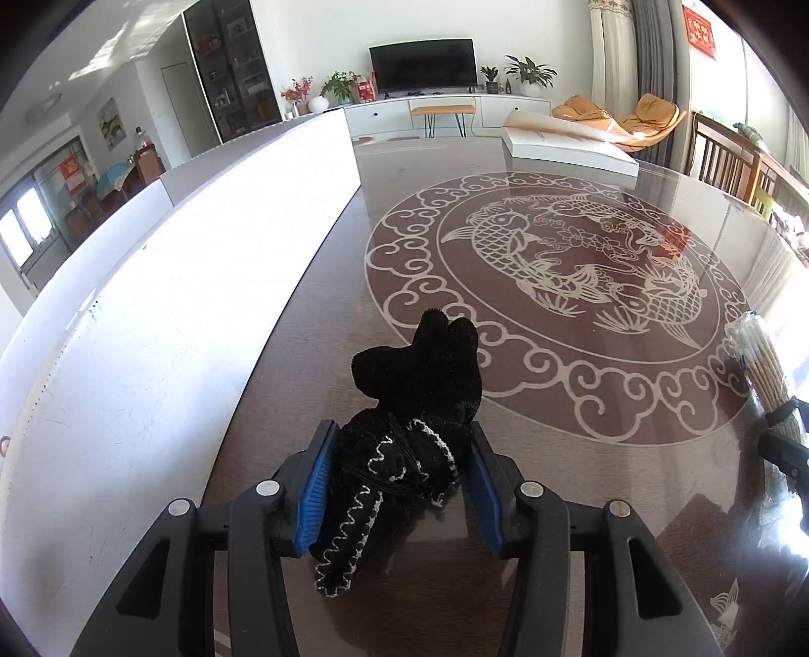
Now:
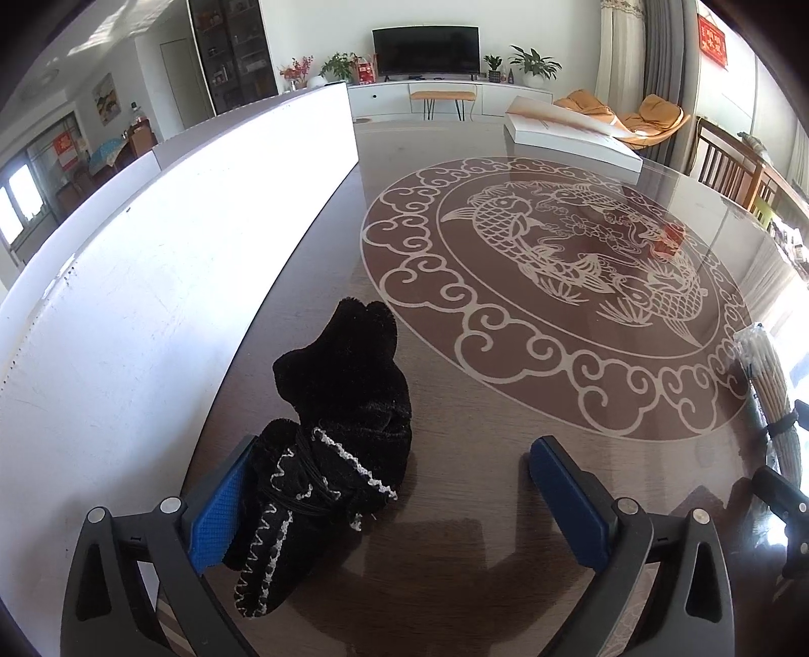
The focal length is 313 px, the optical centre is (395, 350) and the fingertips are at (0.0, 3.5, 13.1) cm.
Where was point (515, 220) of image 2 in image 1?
[513, 236]
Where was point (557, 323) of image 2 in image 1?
[554, 336]
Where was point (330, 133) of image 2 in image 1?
[333, 161]
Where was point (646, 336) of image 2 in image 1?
[644, 342]
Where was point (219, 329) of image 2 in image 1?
[233, 356]
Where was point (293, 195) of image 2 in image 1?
[299, 224]
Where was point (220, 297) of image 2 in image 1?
[234, 325]
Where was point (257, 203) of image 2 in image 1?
[267, 234]
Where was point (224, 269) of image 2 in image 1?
[237, 299]
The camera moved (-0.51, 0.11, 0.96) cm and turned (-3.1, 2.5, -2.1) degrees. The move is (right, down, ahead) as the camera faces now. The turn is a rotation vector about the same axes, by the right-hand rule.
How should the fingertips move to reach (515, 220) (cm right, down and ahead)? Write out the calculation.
In image 1: (513, 236)
Lens distortion: too large to triangulate
Estimated depth ≈ 20.5 cm
Right of the camera ≈ 8.9 cm
Down from the camera ≈ -9.6 cm
Offset = (right, down, depth) − fingertips = (8.9, -9.6, 20.5) − (0.0, 3.5, 13.1) = (8.9, -13.1, 7.4) cm
Between the fingers? no
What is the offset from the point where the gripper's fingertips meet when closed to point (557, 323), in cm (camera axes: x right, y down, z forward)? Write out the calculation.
In image 1: (554, 336)
Lens distortion: large, but it mostly cancels out here
Without the rotation = (554, 336) rotated by (3.1, -2.5, 2.1) degrees = (538, 325)
Parallax in x = 538 − 557 = -19 px
Pixels from centre = 538 − 395 = 143 px
Depth = (focal length × move right − pixels from centre × move ahead) / parallax = (313 × (-0.51) − 143 × 0.96) / (-19) = (-159.63 − 137.28) / (-19) = -296.91 / (-19) = 15.6 cm
Right of the camera ≈ 9.0 cm
Down from the camera ≈ -1.5 cm
Offset = (right, down, depth) − fingertips = (9.0, -1.5, 15.6) − (0.0, 3.5, 13.1) = (9.0, -5.0, 2.5) cm
Between the fingers? no
